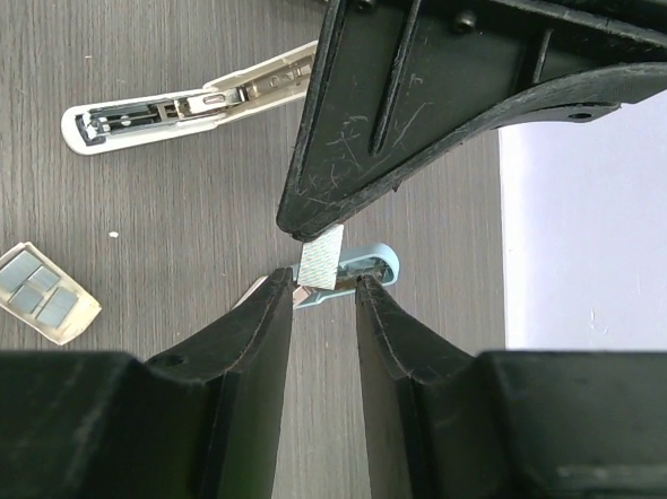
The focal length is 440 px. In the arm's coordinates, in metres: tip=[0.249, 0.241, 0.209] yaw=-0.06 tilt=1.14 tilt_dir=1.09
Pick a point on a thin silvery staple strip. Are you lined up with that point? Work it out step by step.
Thin silvery staple strip: pixel (323, 263)
Where the gripper would land if lowered straight down: (322, 280)
Error right in the picture ~ -0.004 m
Error up in the picture ~ 0.005 m
Picture right, in the arm's axes = (cos(yaw), sin(yaw)) = (cos(-0.06), sin(-0.06)) = (0.998, -0.060)
Picture up, in the arm's axes = (-sin(yaw), cos(yaw)) = (0.060, 0.998)
Move = error right * picture right + error up * picture up = -0.004 * (0.998, -0.060) + 0.005 * (0.060, 0.998) = (-0.004, 0.005) m
Goal = tip + move = (0.249, 0.241) + (-0.004, 0.005) = (0.245, 0.246) m
Length of the move = sqrt((-0.004)**2 + 0.005**2) = 0.006 m
Lined up (within 0.02 m)? 0.006 < 0.02, so yes
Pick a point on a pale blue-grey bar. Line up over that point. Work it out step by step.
Pale blue-grey bar: pixel (377, 263)
Where the gripper would land if lowered straight down: (322, 280)
Error right in the picture ~ 0.125 m
Error up in the picture ~ 0.009 m
Picture right, in the arm's axes = (cos(yaw), sin(yaw)) = (cos(-0.06), sin(-0.06)) = (0.998, -0.060)
Picture up, in the arm's axes = (-sin(yaw), cos(yaw)) = (0.060, 0.998)
Move = error right * picture right + error up * picture up = 0.125 * (0.998, -0.060) + 0.009 * (0.060, 0.998) = (0.125, 0.001) m
Goal = tip + move = (0.249, 0.241) + (0.125, 0.001) = (0.374, 0.242) m
Length of the move = sqrt(0.125**2 + 0.001**2) = 0.125 m
Lined up before moving (within 0.02 m)? 0.125 >= 0.02, so no
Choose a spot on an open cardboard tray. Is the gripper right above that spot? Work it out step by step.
Open cardboard tray: pixel (39, 294)
Where the gripper would land if lowered straight down: (322, 280)
Error right in the picture ~ -0.050 m
Error up in the picture ~ -0.012 m
Picture right, in the arm's axes = (cos(yaw), sin(yaw)) = (cos(-0.06), sin(-0.06)) = (0.998, -0.060)
Picture up, in the arm's axes = (-sin(yaw), cos(yaw)) = (0.060, 0.998)
Move = error right * picture right + error up * picture up = -0.050 * (0.998, -0.060) + (-0.012) * (0.060, 0.998) = (-0.051, -0.009) m
Goal = tip + move = (0.249, 0.241) + (-0.051, -0.009) = (0.198, 0.232) m
Length of the move = sqrt((-0.051)**2 + (-0.009)**2) = 0.052 m
Lined up (within 0.02 m)? 0.052 >= 0.02, so no
